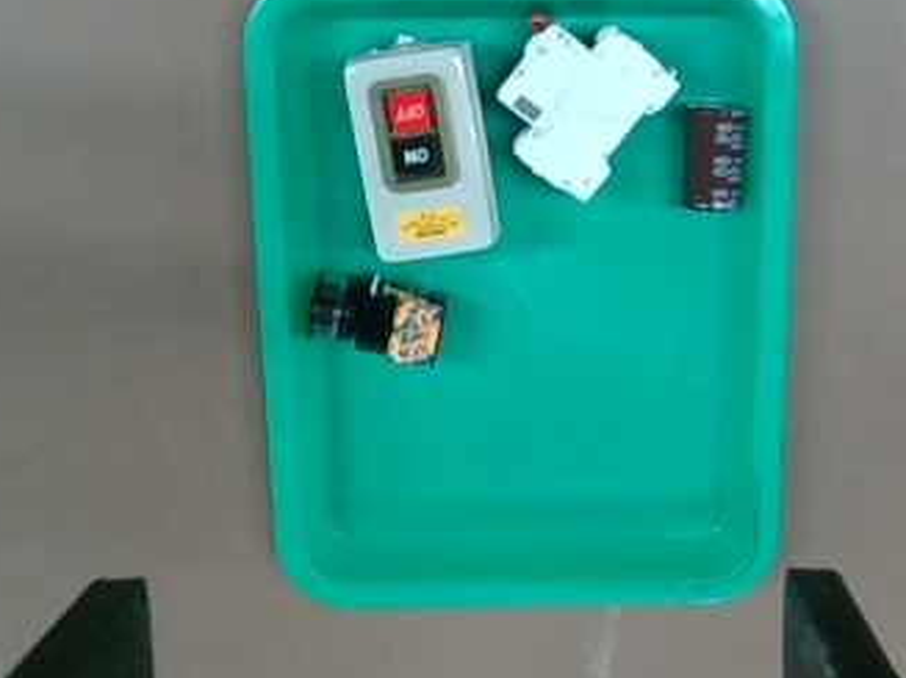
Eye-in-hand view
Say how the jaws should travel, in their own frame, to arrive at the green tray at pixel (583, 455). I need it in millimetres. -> 33 millimeters to the right, 118 millimeters down, 408 millimeters forward
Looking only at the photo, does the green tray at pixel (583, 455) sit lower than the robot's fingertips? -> no
